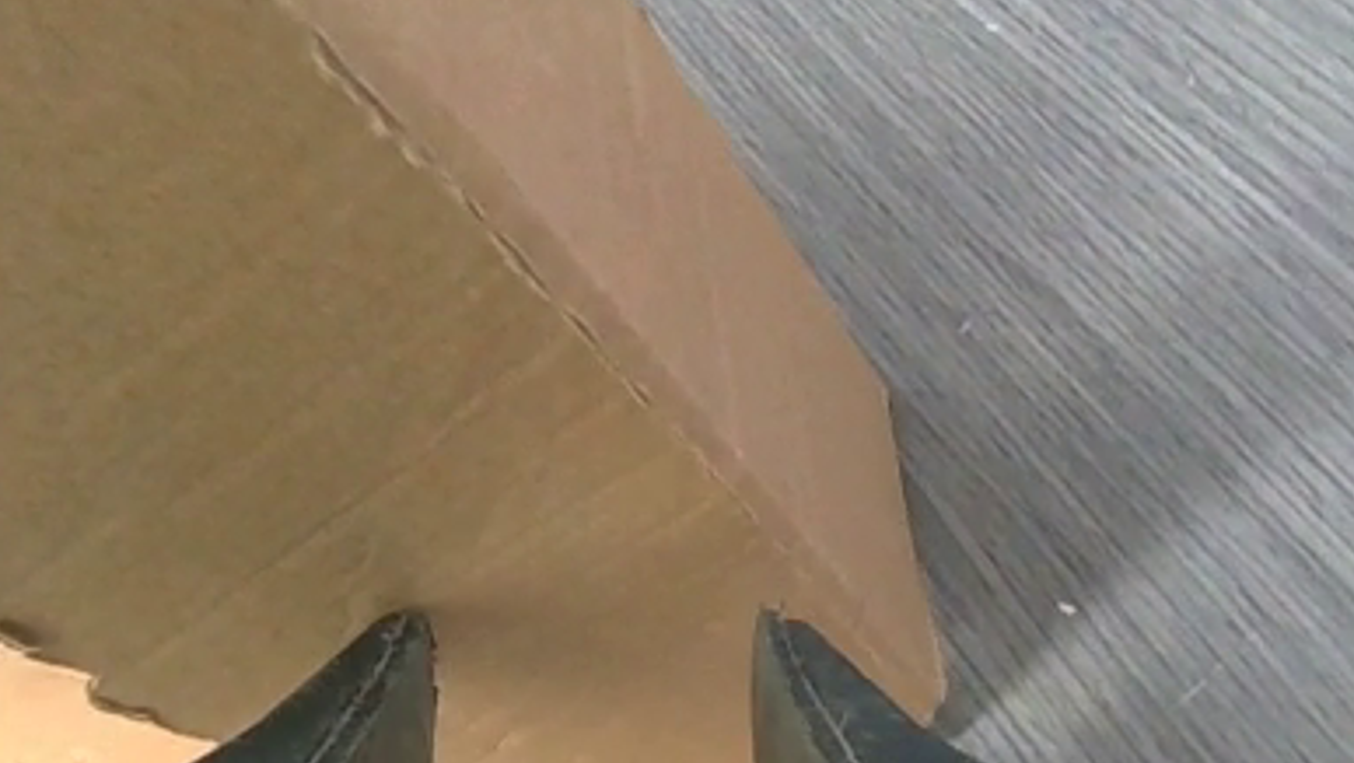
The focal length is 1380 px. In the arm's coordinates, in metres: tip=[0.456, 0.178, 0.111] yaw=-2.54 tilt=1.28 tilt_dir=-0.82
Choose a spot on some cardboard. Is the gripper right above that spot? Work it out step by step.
Cardboard: pixel (155, 229)
Spot straight below the gripper: (650, 669)
Error right in the image ≈ -0.005 m
Error up in the image ≈ 0.018 m
Image right, in the arm's axes = (cos(yaw), sin(yaw)) = (cos(-2.54), sin(-2.54)) = (-0.824, -0.566)
Image up, in the arm's axes = (-sin(yaw), cos(yaw)) = (0.566, -0.824)
Move = error right · image right + error up · image up = -0.005 · (-0.824, -0.566) + 0.018 · (0.566, -0.824) = (0.014, -0.012) m
Goal = tip + move = (0.456, 0.178) + (0.014, -0.012) = (0.470, 0.166) m
Distance to move = √(0.014² + (-0.012)²) = 0.018 m
Lined up (within 0.02 m)? 0.018 < 0.02, so yes
